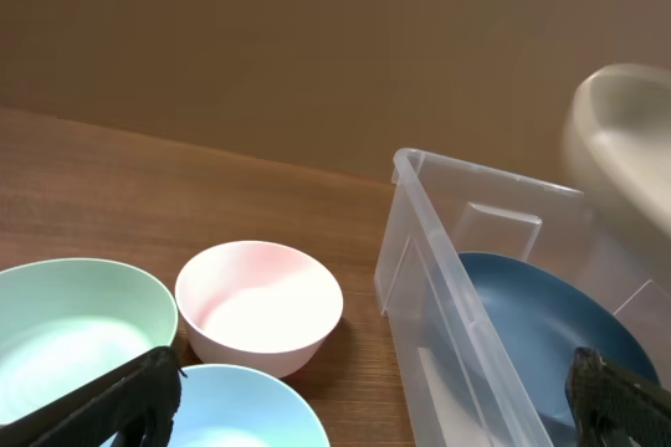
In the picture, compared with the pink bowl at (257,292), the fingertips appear lower.
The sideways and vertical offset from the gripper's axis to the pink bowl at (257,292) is 10.1 cm to the left and 13.1 cm down.
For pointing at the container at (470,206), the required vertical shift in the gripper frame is down.
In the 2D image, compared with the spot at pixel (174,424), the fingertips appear higher.
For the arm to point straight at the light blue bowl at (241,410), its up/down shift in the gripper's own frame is 13.2 cm down.
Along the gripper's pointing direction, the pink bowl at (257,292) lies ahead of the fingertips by 21.3 cm.
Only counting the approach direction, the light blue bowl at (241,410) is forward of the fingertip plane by 9.5 cm.
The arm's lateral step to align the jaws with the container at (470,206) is 9.7 cm to the right.
